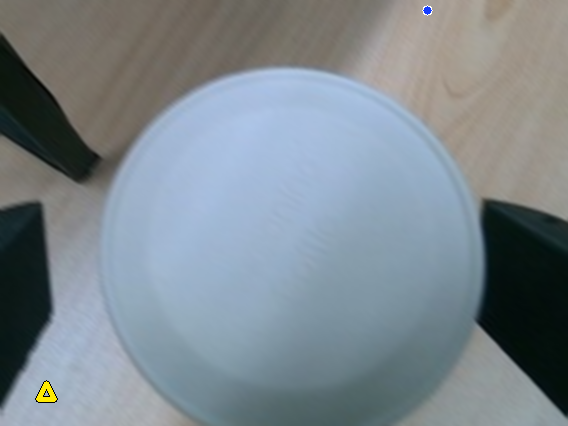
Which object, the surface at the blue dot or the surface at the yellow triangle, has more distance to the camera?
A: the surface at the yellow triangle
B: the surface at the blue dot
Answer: B: the surface at the blue dot
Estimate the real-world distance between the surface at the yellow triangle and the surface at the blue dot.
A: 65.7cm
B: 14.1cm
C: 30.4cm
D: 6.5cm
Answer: C: 30.4cm
